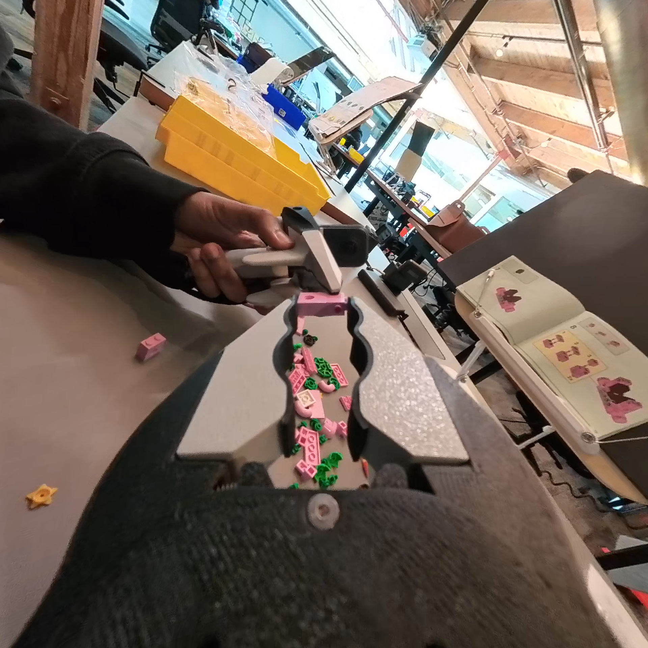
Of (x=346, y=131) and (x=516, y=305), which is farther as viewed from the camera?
(x=346, y=131)

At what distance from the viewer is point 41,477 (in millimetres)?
139

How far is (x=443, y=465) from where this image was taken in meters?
0.062

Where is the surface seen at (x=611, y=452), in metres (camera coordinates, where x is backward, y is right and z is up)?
(-0.295, 0.312, -0.139)

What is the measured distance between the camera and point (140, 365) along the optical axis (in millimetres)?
206

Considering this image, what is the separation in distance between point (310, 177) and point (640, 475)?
718 mm

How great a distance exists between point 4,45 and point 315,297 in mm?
318

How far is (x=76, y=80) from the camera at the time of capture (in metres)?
1.305

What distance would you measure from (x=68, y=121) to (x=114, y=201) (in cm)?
188.2

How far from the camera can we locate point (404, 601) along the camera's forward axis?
0.040m

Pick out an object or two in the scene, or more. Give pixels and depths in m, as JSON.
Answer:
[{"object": "pink brick", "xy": [317, 305], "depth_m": 0.143}, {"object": "grey table", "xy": [70, 350], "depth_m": 0.184}, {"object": "open instruction booklet", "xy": [561, 350], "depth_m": 0.353}]

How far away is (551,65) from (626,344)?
6.171 metres

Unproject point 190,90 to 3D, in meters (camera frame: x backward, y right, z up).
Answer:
(-0.479, -0.236, 0.412)

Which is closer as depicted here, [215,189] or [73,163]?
[73,163]

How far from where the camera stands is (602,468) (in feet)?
0.976

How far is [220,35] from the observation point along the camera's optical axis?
247.3cm

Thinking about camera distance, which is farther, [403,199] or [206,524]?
[403,199]

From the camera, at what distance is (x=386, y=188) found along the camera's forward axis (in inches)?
105.27
